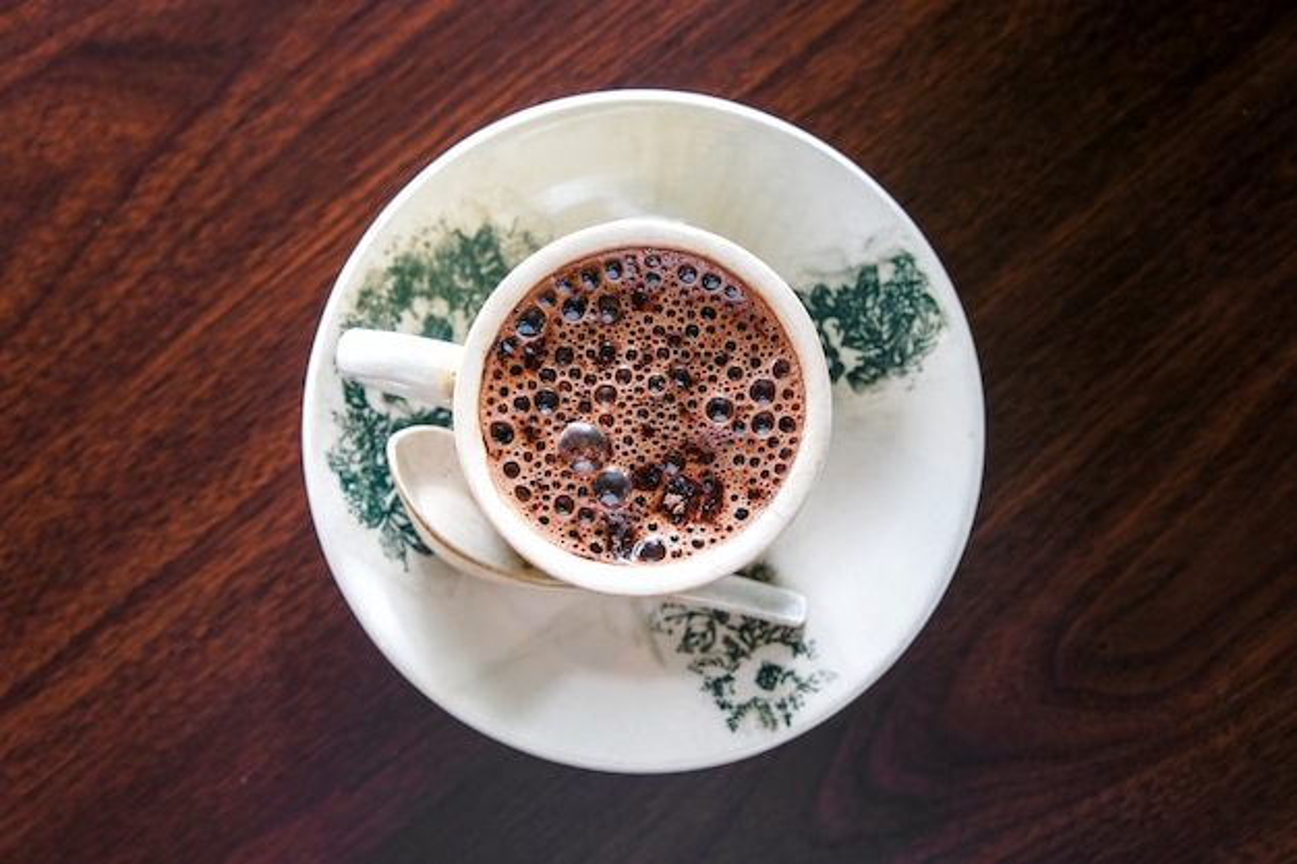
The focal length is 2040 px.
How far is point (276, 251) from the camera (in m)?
0.505
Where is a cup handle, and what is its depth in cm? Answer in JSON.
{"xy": [400, 363], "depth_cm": 41.8}
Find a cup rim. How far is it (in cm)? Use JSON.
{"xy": [703, 558], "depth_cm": 42.8}
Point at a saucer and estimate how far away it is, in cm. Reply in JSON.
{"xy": [831, 539], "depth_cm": 46.1}
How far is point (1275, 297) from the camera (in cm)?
51.0
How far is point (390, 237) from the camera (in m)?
0.447
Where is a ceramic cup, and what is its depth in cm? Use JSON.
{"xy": [481, 388], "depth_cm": 42.7}
